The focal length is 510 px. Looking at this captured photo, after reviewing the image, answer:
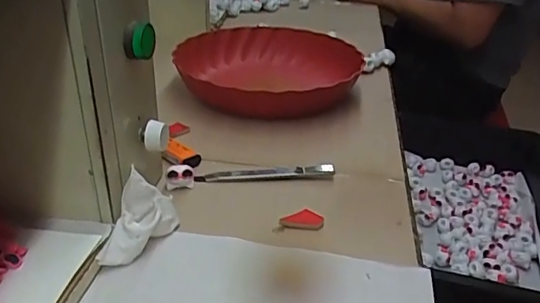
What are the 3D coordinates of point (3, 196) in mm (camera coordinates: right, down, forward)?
(-196, 33, 378)

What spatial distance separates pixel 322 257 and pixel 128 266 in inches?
5.73

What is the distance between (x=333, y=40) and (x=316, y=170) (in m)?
0.242

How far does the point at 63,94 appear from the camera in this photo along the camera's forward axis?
340mm

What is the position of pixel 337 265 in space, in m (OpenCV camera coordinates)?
(0.051, 0.086, 0.386)

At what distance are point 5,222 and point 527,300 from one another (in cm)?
55.4

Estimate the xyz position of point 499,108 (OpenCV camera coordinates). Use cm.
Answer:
(46.4, -8.7, 103.8)

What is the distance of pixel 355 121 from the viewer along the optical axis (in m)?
0.624

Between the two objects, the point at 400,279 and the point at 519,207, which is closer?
the point at 400,279

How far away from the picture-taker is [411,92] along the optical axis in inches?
35.14

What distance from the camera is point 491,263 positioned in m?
0.726

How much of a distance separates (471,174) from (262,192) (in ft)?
1.885

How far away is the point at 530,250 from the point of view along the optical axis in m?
0.754

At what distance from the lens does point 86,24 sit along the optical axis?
0.317 metres

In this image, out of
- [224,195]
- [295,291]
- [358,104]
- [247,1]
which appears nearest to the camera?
[295,291]

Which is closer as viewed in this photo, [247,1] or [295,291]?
[295,291]

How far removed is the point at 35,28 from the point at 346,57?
1.325 feet

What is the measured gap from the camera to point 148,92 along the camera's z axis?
0.424 metres

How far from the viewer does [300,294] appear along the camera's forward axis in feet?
1.179

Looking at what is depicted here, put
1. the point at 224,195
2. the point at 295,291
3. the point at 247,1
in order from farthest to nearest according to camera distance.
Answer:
the point at 247,1 → the point at 224,195 → the point at 295,291

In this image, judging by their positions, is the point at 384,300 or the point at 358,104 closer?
the point at 384,300

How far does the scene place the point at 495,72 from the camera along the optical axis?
98.3cm

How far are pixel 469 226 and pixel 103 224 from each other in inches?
23.35
